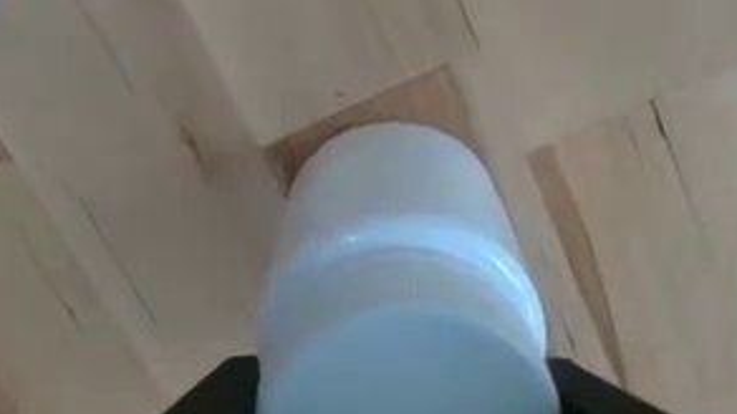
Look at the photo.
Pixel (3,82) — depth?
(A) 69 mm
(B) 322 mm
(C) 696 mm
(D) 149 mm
D
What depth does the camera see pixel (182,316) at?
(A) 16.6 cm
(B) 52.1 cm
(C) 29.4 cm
A
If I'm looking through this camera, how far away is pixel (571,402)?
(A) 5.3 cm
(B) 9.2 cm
B
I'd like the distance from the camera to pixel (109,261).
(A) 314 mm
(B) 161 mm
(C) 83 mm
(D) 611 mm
B
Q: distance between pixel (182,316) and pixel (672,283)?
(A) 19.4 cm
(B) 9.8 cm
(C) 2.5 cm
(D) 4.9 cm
B
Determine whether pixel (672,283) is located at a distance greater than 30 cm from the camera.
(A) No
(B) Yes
A
